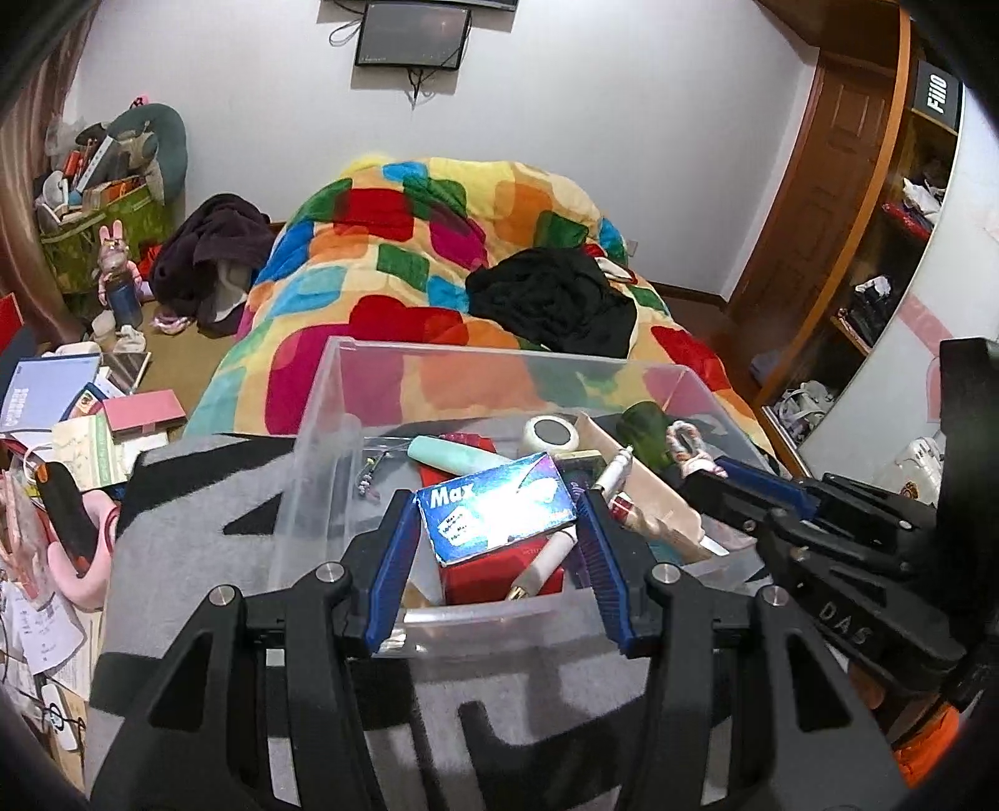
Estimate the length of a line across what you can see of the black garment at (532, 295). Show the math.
True span: about 31.9 cm
Edges: (466, 288), (635, 307)
Apparent span = sqrt((635 - 466)^2 + (307 - 288)^2) = 170 px
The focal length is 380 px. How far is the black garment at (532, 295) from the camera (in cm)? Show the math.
Distance from the camera = focal length * true span / apparent span = 380 * 31.9 / 170 = 71.3 cm
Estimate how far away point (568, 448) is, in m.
0.242
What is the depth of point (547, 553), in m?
0.163
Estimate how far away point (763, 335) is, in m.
1.846
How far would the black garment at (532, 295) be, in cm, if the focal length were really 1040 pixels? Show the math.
Distance from the camera = focal length * true span / apparent span = 1040 * 31.9 / 170 = 195.2 cm
